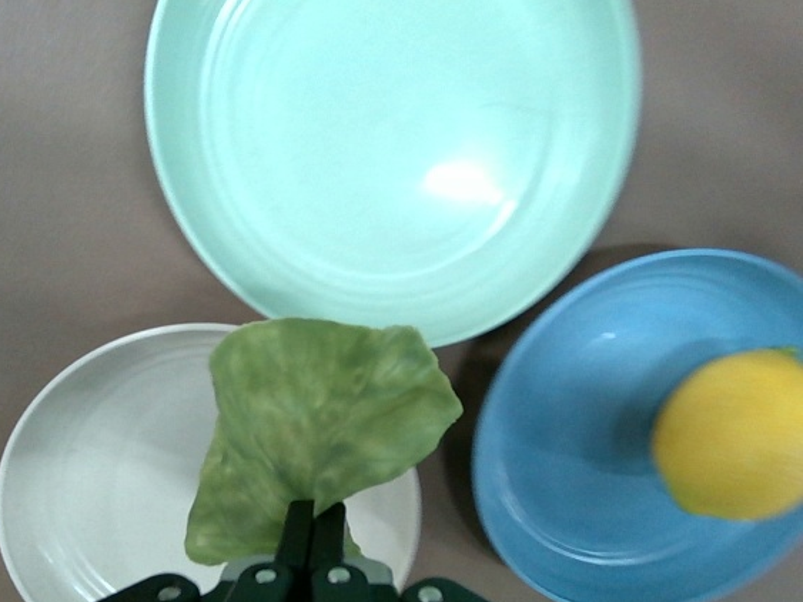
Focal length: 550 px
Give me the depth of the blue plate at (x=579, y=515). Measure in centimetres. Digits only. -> 29.6
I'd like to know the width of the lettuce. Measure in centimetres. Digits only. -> 7.3
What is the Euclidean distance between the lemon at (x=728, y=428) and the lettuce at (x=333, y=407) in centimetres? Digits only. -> 18.4
